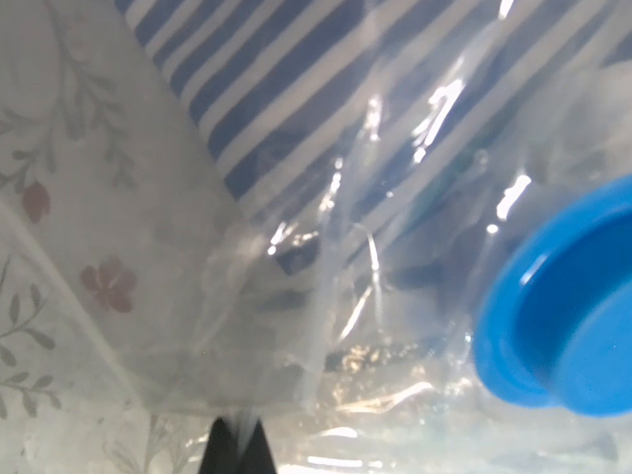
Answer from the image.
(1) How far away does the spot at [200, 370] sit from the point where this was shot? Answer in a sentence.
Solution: The camera is 0.120 m from the spot at [200, 370].
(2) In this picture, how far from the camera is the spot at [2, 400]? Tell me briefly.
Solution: 0.111 m, roughly.
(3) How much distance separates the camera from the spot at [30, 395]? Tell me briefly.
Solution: 0.112 m.
